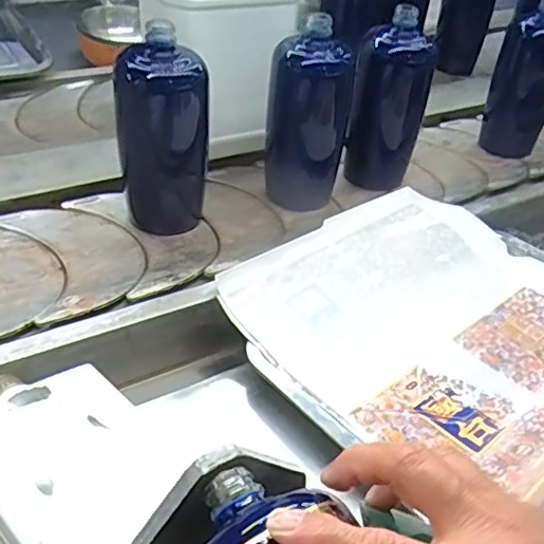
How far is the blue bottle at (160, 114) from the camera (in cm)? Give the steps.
Edge pixels: (160, 19), (160, 235)
True size ≈ 20.3 cm
Size in the image = 235 - 19 = 216 px
Focal length ≈ 650 px
Depth = focal length × true size / size in the image = 650 × 20.3 / 216 = 61.1 cm
